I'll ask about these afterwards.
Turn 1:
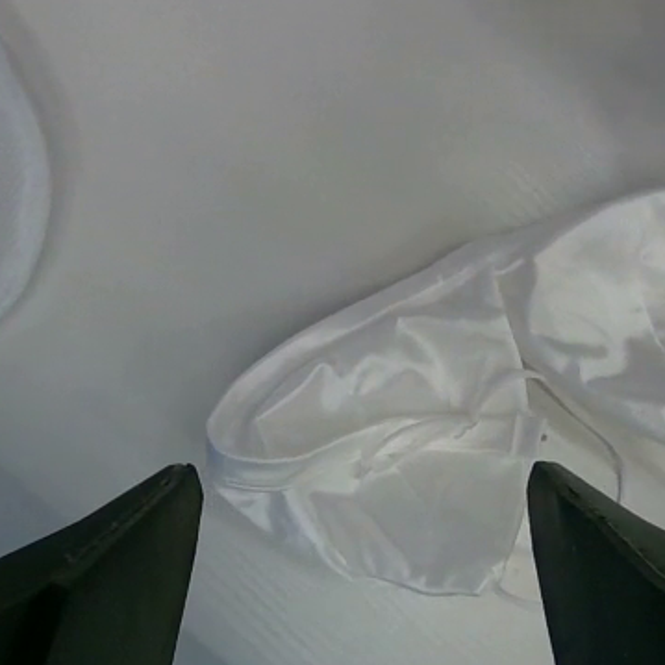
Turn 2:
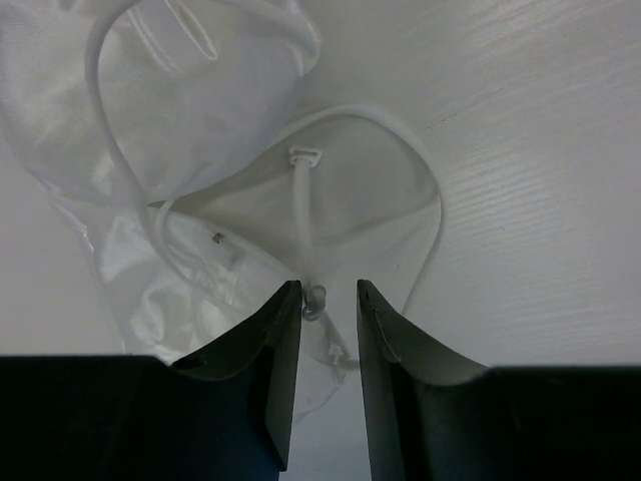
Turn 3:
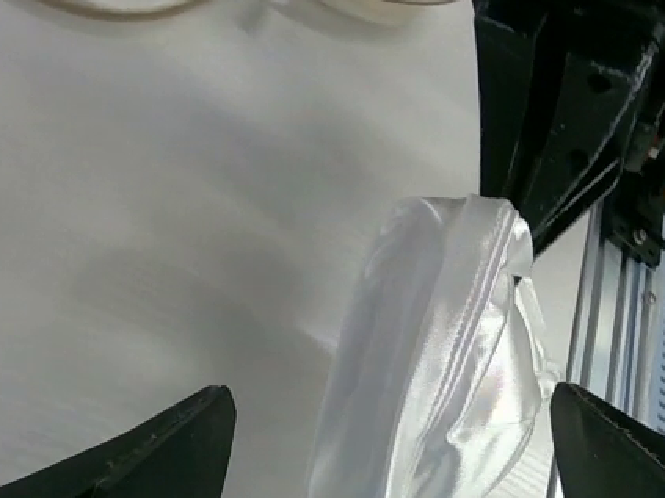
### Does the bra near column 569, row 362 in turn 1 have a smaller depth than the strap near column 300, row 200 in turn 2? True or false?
false

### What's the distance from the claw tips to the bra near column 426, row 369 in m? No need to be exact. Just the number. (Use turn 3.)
0.04

